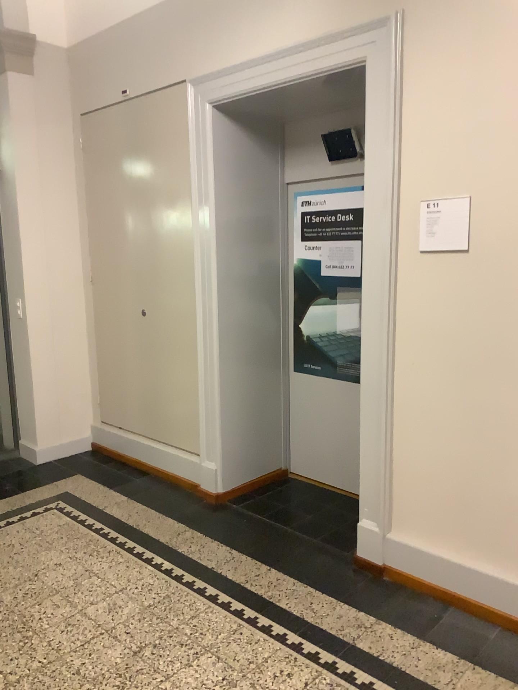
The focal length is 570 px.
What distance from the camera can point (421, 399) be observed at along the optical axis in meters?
2.55

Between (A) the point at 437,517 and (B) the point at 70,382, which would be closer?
(A) the point at 437,517

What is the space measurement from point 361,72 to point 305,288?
1378 mm

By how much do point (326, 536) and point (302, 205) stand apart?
2.00 m

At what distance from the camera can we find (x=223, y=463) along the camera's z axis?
357cm

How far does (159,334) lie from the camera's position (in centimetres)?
382

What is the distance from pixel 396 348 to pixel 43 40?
332 cm

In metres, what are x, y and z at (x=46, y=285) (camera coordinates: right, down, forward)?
(-1.55, -0.38, 4.19)

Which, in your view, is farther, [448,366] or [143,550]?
[143,550]

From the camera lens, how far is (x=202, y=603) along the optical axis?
2.52 metres

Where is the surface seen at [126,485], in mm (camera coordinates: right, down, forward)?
(-870, 982, 3807)

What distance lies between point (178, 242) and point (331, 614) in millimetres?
2246

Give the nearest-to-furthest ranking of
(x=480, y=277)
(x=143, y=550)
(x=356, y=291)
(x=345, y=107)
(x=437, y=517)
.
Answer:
(x=480, y=277)
(x=437, y=517)
(x=143, y=550)
(x=345, y=107)
(x=356, y=291)

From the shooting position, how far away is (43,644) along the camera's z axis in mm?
2283

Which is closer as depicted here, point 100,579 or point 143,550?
point 100,579

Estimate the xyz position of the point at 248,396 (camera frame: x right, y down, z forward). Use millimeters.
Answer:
(-62, 380, 3697)

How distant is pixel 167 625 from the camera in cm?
238

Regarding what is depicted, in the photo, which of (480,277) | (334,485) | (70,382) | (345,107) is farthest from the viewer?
(70,382)

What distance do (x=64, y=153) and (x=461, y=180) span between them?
2.98m

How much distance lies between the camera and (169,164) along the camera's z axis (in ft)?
11.5

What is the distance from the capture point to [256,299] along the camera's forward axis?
3658 millimetres

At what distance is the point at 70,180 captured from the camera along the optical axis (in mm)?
4207

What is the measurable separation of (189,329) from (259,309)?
0.47 metres
